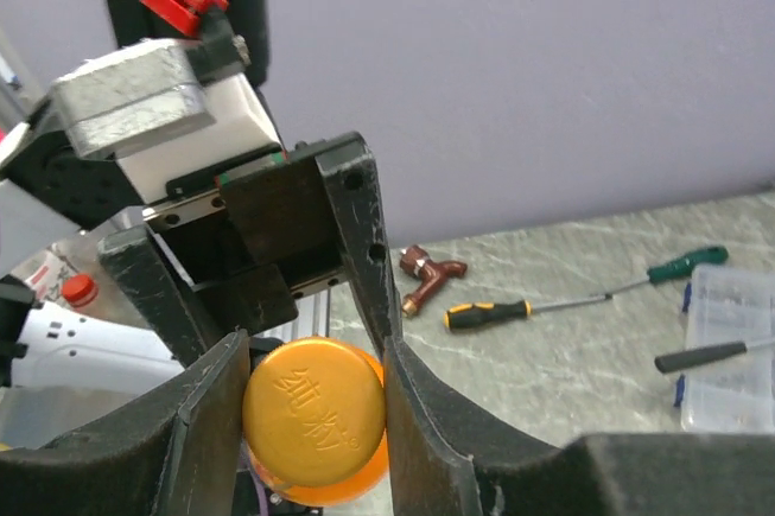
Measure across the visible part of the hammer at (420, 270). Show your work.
Actual size ≈ 7.5 cm
Endpoints: (403, 249), (437, 291)
Size in pixels = √((437 − 403)² + (291 − 249)²) = 54 px
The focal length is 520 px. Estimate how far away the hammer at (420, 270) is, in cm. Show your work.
Distance = focal length × actual size / size in pixels = 520 × 7.5 / 54 = 72.2 cm
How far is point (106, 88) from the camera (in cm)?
15.2
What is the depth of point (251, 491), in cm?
56.4
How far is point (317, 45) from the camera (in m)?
0.551
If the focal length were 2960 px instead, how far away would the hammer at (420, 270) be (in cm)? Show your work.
Distance = focal length × actual size / size in pixels = 2960 × 7.5 / 54 = 411.1 cm
